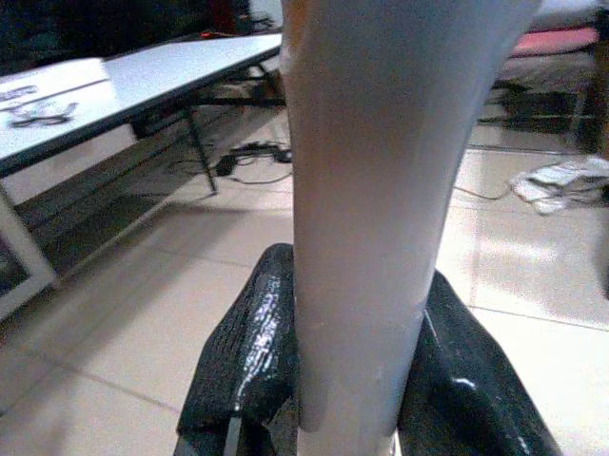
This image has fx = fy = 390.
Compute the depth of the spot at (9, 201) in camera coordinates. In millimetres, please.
1015 mm

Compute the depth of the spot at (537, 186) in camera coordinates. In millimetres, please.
1314 mm

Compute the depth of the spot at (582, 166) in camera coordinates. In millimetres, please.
1332 mm

